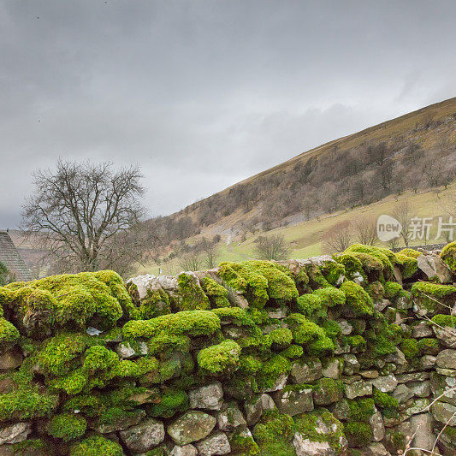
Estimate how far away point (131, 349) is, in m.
3.122
